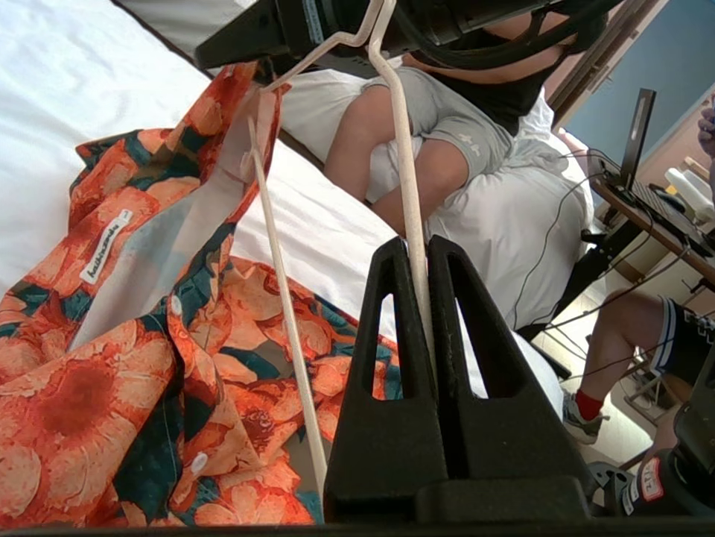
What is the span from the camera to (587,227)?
1315mm

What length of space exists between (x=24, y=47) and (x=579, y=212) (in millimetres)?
1220

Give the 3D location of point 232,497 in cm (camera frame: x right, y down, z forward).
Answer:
(-8.2, 14.9, 31.4)

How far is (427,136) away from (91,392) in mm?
1171

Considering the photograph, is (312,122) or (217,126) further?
(312,122)

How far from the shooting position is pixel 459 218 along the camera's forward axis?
124.4 cm

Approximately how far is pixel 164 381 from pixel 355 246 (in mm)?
401

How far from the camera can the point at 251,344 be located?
16.25 inches

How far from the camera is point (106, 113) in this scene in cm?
56.7

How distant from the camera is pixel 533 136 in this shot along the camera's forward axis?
1.46 meters

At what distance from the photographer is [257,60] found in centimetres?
27.0

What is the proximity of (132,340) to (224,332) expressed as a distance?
16.1cm

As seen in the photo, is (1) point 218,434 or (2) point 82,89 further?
(2) point 82,89

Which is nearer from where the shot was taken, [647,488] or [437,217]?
[647,488]

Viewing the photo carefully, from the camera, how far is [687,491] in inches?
15.46

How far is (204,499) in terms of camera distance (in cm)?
30.5

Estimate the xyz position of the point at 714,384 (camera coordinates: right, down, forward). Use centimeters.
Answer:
(29.7, 9.6, 38.6)
